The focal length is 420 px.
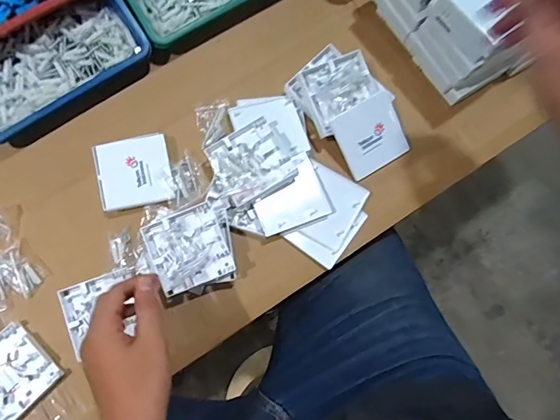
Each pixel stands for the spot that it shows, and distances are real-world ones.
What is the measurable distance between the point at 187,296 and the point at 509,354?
104.1 cm

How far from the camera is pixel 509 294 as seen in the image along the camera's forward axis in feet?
4.26

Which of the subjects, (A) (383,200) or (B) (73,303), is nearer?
(B) (73,303)

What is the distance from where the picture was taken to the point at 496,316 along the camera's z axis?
1278mm

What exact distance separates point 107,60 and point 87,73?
32 millimetres

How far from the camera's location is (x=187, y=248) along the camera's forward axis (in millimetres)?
467

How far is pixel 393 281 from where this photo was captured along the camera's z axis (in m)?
0.53

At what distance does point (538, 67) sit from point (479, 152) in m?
0.18

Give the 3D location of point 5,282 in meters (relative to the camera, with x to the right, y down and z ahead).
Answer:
(-0.330, 0.087, 0.460)

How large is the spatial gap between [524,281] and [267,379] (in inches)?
44.50

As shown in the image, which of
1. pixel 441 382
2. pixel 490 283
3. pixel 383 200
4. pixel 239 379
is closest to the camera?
pixel 441 382

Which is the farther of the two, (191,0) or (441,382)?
(191,0)

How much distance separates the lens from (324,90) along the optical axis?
54.2cm

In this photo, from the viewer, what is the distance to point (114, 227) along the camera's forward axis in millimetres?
498

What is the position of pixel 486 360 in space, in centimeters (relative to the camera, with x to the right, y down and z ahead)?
(55.7, 41.4, 119.6)

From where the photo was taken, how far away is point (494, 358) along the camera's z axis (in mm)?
1192

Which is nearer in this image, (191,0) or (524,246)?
(191,0)

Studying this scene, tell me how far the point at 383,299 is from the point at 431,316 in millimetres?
56

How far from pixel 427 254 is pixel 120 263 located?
101.8 cm

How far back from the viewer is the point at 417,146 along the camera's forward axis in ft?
1.87

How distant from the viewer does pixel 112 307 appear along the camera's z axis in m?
0.35

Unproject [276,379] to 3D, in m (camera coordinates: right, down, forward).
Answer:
(-0.006, 0.191, 0.463)

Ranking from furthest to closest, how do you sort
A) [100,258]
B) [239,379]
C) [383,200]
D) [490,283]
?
[490,283], [239,379], [383,200], [100,258]
